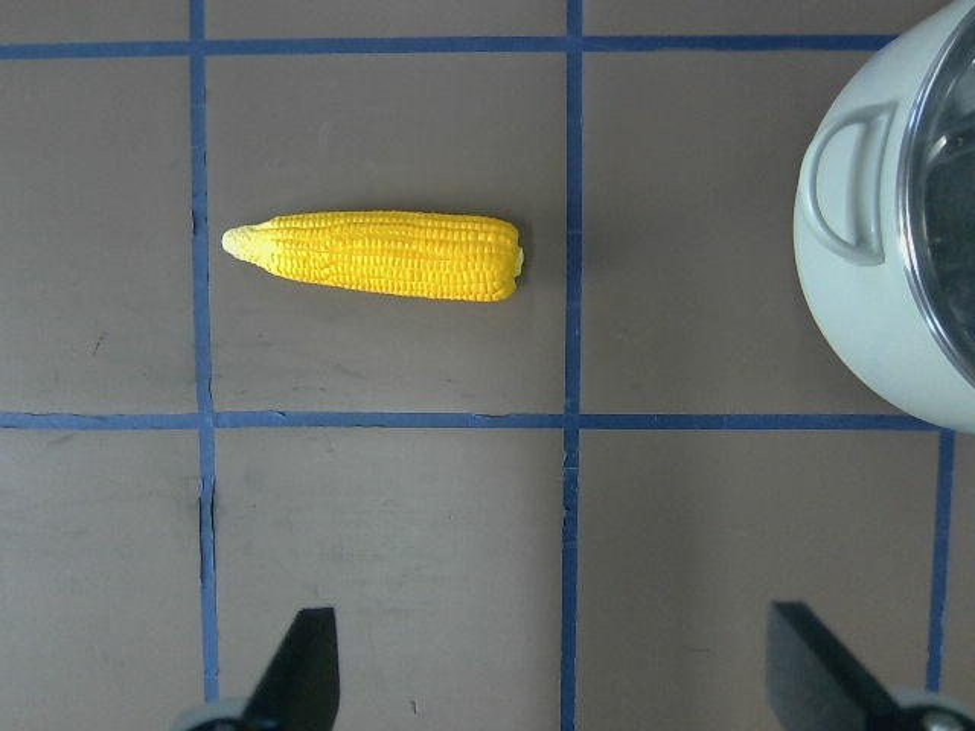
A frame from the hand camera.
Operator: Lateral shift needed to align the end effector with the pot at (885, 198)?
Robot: 17.3 cm right
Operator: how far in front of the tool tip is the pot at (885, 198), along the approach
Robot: Approx. 18.3 cm
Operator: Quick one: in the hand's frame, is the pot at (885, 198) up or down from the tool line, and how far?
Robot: 11.9 cm up
